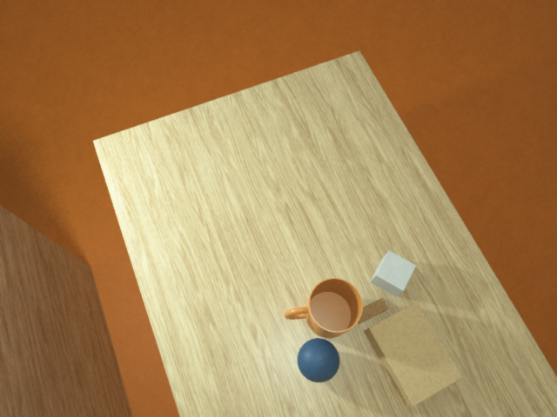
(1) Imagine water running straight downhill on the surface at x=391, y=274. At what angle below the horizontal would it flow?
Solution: 0 deg
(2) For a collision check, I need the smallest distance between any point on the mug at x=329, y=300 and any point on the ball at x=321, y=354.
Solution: 0.005 meters
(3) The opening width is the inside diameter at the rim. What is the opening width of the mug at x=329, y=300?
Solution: 0.078 meters
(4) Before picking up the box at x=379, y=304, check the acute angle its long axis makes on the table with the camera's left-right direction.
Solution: 26 deg
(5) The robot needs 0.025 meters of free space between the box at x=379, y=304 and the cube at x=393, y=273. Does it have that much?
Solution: Nope
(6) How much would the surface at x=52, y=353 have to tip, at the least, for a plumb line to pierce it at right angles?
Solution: 90 deg
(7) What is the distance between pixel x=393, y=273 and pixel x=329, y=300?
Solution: 0.118 meters
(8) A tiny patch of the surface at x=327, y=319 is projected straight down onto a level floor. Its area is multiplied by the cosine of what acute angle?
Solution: 0 deg
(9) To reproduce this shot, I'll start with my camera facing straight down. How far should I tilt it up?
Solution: 22 deg
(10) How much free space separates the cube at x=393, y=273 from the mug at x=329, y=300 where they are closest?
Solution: 0.053 meters
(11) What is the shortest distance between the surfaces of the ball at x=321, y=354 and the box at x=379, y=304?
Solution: 0.065 meters
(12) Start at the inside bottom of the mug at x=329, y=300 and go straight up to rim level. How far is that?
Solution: 0.092 meters
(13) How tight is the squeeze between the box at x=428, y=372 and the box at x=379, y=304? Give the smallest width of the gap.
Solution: 0.012 meters
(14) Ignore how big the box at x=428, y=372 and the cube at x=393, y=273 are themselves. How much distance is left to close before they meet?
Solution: 0.024 meters
